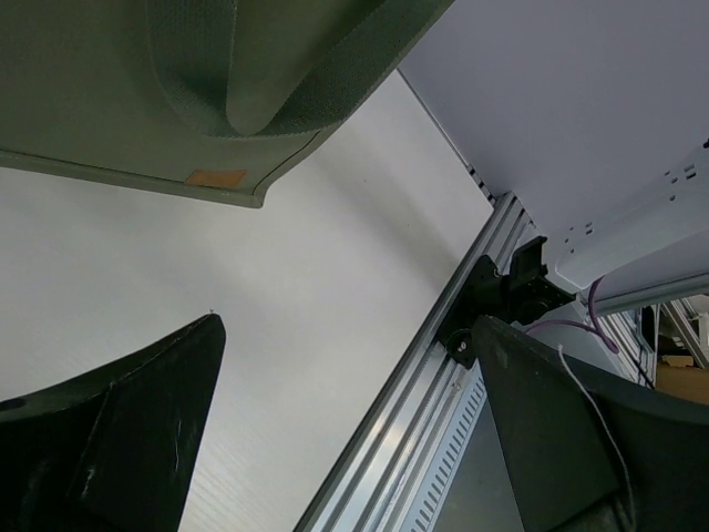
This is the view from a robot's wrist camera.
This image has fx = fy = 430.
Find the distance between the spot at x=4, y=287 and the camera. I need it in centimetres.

Somewhere near 30.1 cm.

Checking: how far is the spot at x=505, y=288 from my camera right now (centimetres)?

It's about 57.3 cm away.

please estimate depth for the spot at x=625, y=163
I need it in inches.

Roughly 28.1 in from the viewpoint.

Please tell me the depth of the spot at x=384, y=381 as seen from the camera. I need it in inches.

Close to 19.4 in.

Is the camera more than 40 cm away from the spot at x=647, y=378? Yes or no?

yes

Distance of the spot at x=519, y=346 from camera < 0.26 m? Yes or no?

yes

